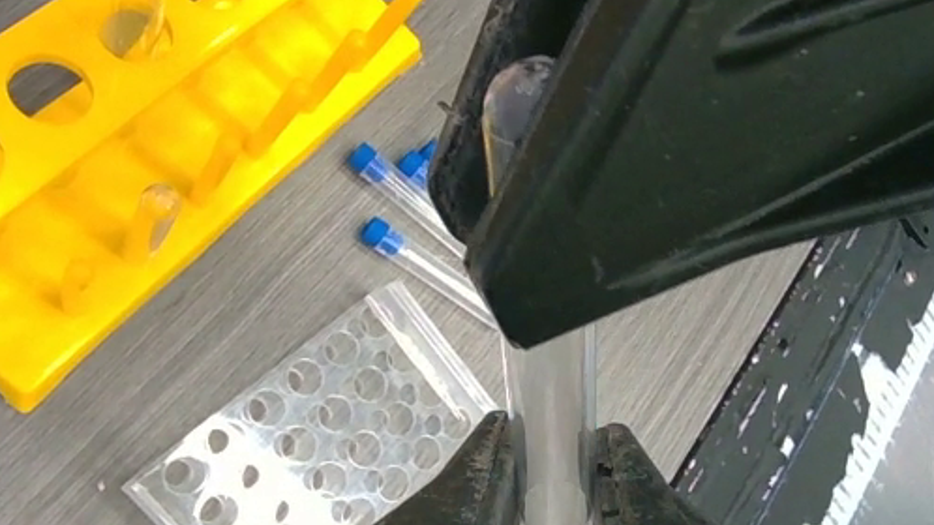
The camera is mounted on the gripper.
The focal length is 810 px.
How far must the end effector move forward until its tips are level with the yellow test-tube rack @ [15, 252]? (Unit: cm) ~12.8 cm.
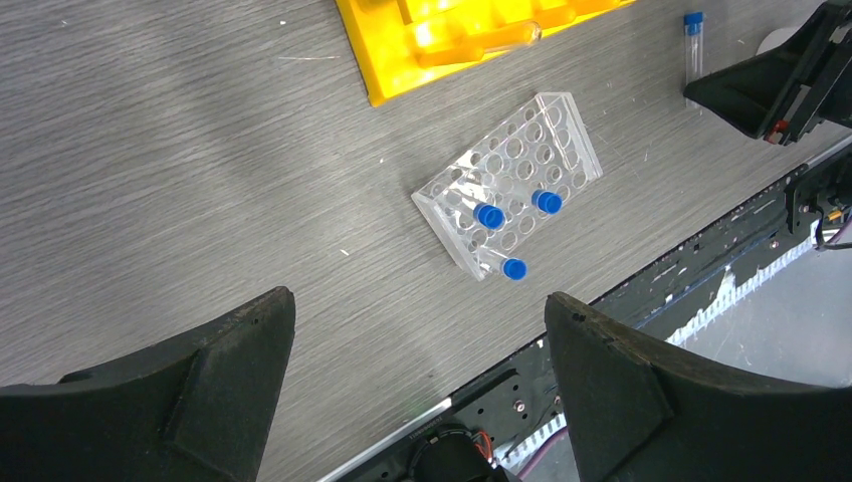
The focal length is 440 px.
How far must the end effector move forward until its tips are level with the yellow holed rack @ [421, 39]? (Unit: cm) ~19.3 cm.
